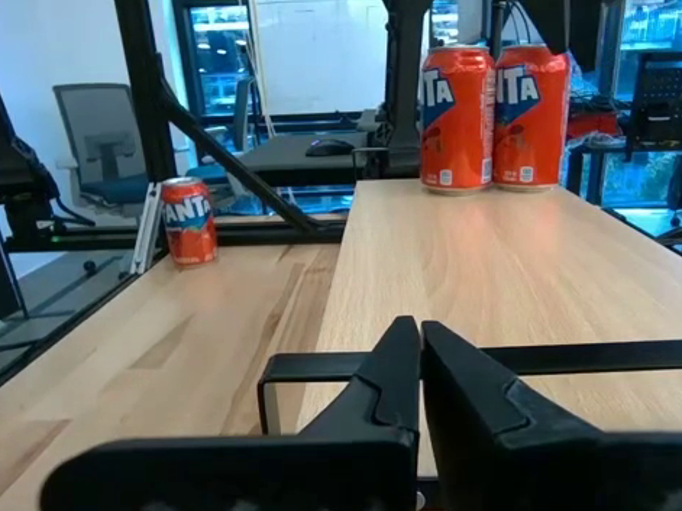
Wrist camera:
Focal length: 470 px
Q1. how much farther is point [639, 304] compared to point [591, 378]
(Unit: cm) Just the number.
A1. 5.1

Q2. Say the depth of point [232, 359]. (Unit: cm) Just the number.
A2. 46.1

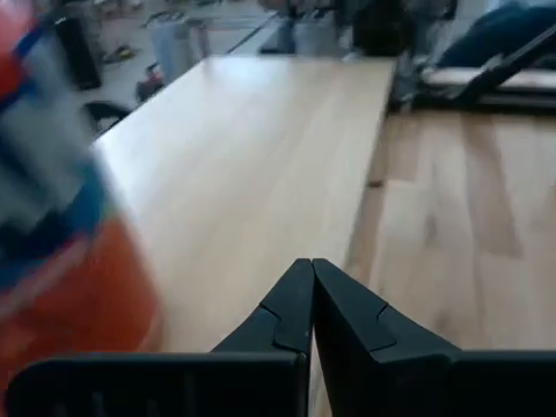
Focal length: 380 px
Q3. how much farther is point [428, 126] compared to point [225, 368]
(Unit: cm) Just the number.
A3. 52.0

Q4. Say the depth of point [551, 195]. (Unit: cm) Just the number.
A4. 41.1

